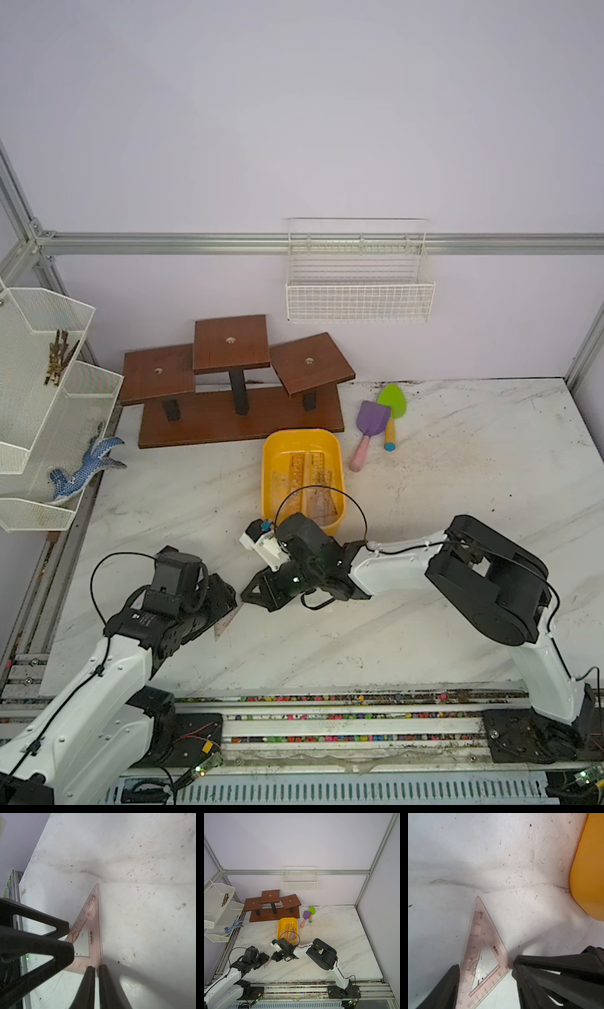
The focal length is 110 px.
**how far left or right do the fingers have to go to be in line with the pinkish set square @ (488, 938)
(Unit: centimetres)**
left 0.2 centimeters

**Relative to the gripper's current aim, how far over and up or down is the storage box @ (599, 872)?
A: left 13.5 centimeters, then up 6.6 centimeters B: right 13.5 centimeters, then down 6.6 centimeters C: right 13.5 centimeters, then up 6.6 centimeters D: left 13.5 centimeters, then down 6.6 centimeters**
C

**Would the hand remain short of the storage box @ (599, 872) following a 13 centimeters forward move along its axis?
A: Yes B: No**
B

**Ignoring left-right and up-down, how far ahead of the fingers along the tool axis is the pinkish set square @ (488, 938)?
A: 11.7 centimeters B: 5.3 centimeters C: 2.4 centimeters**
C

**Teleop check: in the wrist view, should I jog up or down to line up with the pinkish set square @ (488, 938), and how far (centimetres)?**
up 1.4 centimeters

